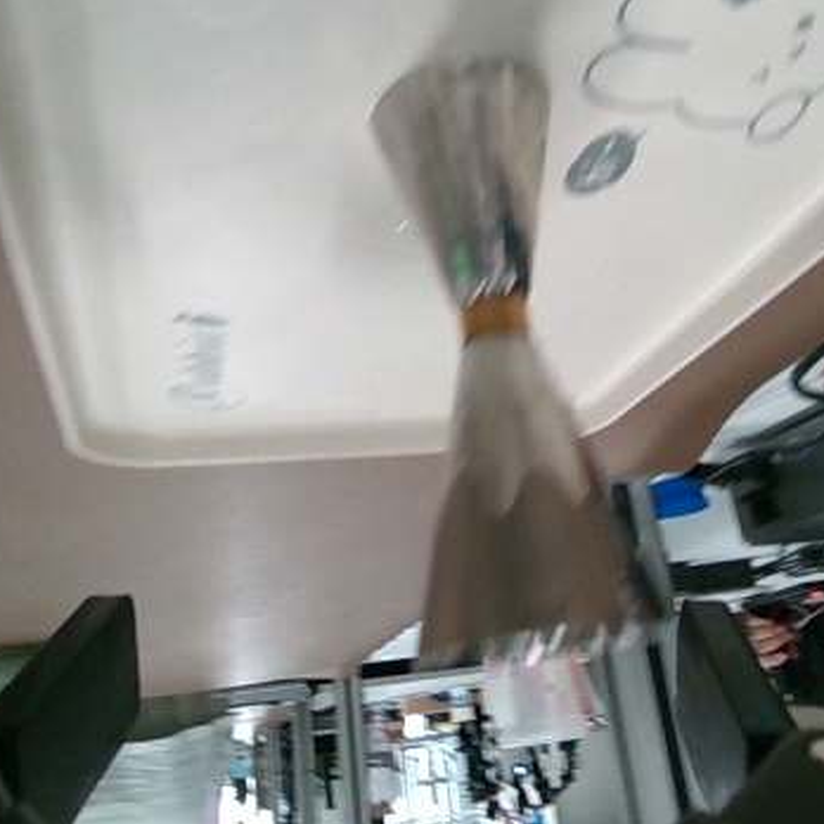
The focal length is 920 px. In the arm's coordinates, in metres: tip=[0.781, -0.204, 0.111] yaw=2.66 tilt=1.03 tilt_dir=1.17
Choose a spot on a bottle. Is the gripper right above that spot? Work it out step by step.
Bottle: pixel (493, 370)
Spot straight below the gripper: (345, 143)
Error right in the image ~ 0.023 m
Error up in the image ~ 0.008 m (measured in the arm's xy plane; from this camera angle, the point appears below the landing spot)
Image right, in the arm's axes = (cos(yaw), sin(yaw)) = (cos(2.66), sin(2.66)) = (-0.886, 0.463)
Image up, in the arm's axes = (-sin(yaw), cos(yaw)) = (-0.463, -0.886)
Move = error right * image right + error up * image up = 0.023 * (-0.886, 0.463) + 0.008 * (-0.463, -0.886) = (-0.024, 0.004) m
Goal = tip + move = (0.781, -0.204) + (-0.024, 0.004) = (0.757, -0.200) m
Distance to move = sqrt((-0.024)**2 + 0.004**2) = 0.024 m
Lined up (within 0.02 m)? 0.024 >= 0.02, so no
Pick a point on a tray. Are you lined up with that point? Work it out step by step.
Tray: pixel (174, 36)
Spot straight below the gripper: (345, 143)
Error right in the image ~ -0.028 m
Error up in the image ~ 0.041 m
Image right, in the arm's axes = (cos(yaw), sin(yaw)) = (cos(2.66), sin(2.66)) = (-0.886, 0.463)
Image up, in the arm's axes = (-sin(yaw), cos(yaw)) = (-0.463, -0.886)
Move = error right * image right + error up * image up = -0.028 * (-0.886, 0.463) + 0.041 * (-0.463, -0.886) = (0.006, -0.049) m
Goal = tip + move = (0.781, -0.204) + (0.006, -0.049) = (0.787, -0.253) m
Distance to move = sqrt(0.006**2 + (-0.049)**2) = 0.049 m
Lined up (within 0.02 m)? 0.049 >= 0.02, so no
